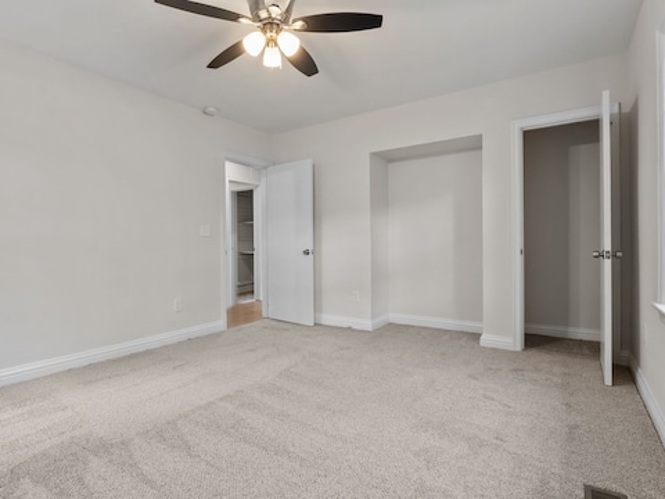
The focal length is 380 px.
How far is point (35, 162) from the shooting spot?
2613 millimetres

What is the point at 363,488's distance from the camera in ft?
4.93

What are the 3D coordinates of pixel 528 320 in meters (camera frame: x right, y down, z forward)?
(2.02, 0.75, 4.13)

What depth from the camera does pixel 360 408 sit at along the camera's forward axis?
2235 mm

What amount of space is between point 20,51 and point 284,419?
3.13 meters

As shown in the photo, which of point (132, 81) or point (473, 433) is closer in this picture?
point (473, 433)

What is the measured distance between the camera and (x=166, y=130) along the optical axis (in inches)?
141

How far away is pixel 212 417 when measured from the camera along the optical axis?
2054 millimetres

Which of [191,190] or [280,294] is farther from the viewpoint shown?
[280,294]

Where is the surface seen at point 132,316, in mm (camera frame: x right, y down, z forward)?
(-1819, 608, 3260)

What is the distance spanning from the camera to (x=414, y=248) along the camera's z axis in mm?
4547

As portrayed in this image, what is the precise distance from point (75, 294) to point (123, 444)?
5.35 ft

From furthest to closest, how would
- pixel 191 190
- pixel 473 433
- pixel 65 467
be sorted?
pixel 191 190, pixel 473 433, pixel 65 467

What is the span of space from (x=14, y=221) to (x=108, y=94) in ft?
4.31

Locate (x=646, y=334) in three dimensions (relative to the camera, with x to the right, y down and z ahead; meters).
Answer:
(1.91, 0.52, 2.50)

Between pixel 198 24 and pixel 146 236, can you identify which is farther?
pixel 146 236

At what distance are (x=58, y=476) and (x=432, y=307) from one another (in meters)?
3.74

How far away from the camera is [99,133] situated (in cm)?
302

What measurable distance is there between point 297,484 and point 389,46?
111 inches

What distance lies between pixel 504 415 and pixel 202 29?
3.02 metres

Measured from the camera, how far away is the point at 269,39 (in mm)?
2171

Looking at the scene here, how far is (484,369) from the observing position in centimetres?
297

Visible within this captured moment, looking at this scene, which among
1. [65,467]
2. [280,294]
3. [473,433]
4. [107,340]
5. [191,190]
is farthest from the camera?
[280,294]
